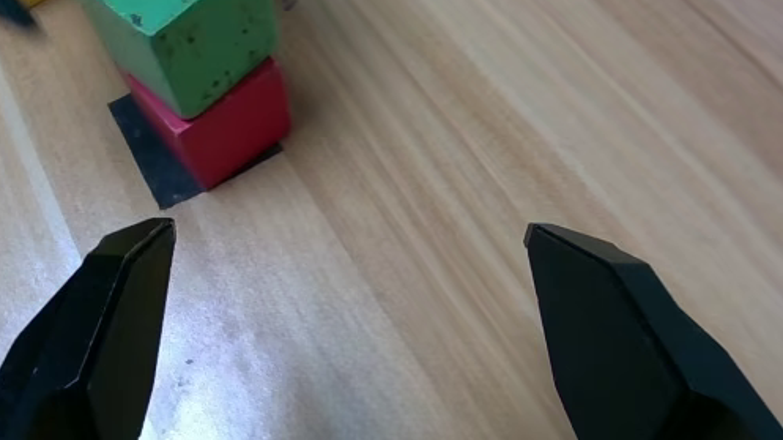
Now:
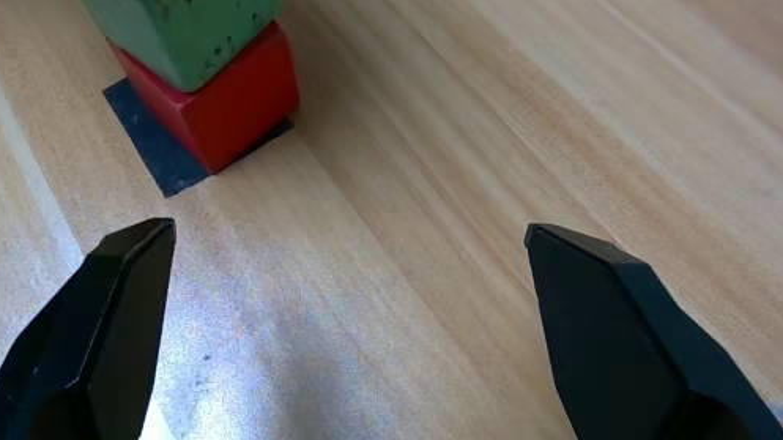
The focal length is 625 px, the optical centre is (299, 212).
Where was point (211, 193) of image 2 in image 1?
[203, 208]
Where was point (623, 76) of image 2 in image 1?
[591, 123]
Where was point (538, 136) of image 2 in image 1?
[508, 174]
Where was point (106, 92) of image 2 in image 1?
[111, 105]
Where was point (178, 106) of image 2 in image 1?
[177, 131]
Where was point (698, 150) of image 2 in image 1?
[653, 197]
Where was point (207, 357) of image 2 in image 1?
[189, 361]
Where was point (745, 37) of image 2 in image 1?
[706, 93]
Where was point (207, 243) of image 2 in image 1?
[196, 255]
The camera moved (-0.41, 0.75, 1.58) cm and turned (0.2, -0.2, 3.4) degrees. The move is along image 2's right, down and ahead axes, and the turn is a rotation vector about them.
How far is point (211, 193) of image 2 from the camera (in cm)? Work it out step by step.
Match in image 1: (203, 208)
Lens distortion: small
Without the rotation = (203, 208) rotated by (-0.2, 0.2, -3.4) degrees = (205, 216)
Shift in y = 216 - 193 = 23 px
Pixels from centre = 216 - 212 = 4 px
Depth = (focal length * move down - pixels from centre * move ahead) / shift = (625 * 0.75 - 4 * 1.58) / 23 = (468.75 - 6.32) / 23 = 462.43 / 23 = 20.1 cm
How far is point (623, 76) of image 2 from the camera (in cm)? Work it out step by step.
Match in image 1: (591, 123)
Lens distortion: small
Without the rotation = (591, 123) rotated by (-0.2, 0.2, -3.4) degrees = (588, 108)
Shift in x = 588 - 623 = -35 px
Pixels from centre = 588 - 299 = 289 px
Depth = (focal length * move right - pixels from centre * move ahead) / shift = (625 * (-0.41) - 289 * 1.58) / (-35) = (-256.25 - 456.62) / (-35) = -712.87 / (-35) = 20.4 cm
